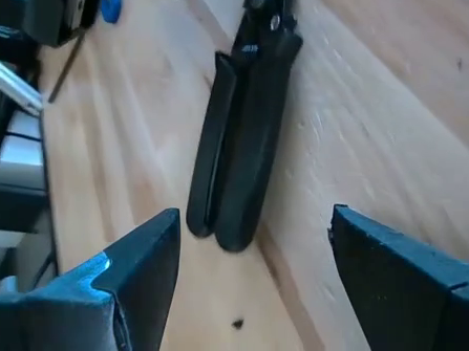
The alignment correction needed for the blue handle at (110,3) in the end effector's frame is 0.115 metres left and 0.083 metres up.
The forward offset of the blue handle at (110,3) from the gripper's fingertips along the gripper's axis is 0.238 metres.
